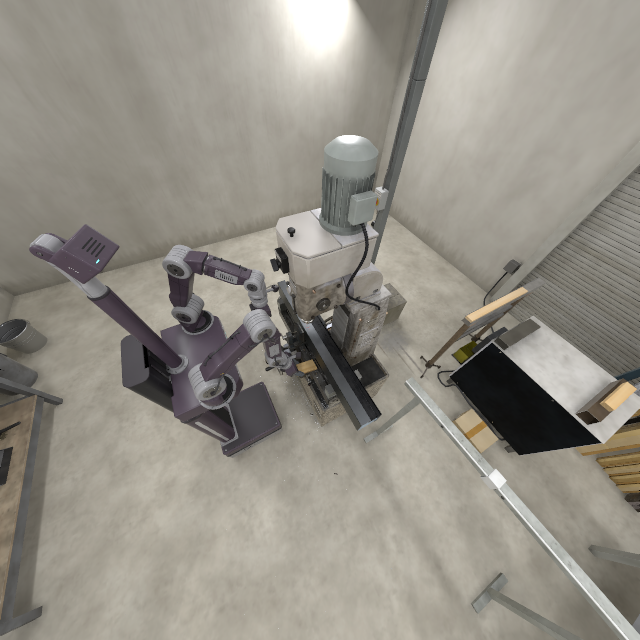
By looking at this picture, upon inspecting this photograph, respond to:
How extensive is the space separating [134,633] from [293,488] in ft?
3.567

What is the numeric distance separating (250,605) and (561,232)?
362.7 cm

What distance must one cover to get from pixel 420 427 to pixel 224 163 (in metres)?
3.491

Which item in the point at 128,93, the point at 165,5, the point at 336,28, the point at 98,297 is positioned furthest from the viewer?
the point at 336,28

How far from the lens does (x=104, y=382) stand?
2.153m

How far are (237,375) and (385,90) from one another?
394.5 cm

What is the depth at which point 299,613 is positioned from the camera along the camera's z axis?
1380 mm

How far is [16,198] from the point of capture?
2.168 m

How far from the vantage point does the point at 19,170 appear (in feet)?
6.747

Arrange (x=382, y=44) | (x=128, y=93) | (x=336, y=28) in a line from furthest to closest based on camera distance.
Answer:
(x=382, y=44) > (x=336, y=28) > (x=128, y=93)

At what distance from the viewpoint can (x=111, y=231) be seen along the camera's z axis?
270.0 cm

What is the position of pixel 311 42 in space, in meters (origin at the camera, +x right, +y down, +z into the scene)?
(-0.086, -2.795, 2.339)

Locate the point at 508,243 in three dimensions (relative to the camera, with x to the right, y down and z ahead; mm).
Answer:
(2057, -835, 2533)

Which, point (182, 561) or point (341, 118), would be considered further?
point (341, 118)

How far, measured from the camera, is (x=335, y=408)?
1630mm

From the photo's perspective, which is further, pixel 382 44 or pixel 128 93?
pixel 382 44

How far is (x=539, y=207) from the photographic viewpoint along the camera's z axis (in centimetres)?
219.4

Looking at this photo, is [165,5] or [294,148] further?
[294,148]

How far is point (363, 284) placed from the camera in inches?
41.05

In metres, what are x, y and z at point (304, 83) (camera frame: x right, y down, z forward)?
(-0.170, -2.595, 2.548)

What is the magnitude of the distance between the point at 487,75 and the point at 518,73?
287mm

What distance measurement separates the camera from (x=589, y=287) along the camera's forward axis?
206.3 cm

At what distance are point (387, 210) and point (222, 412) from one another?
85.20 inches
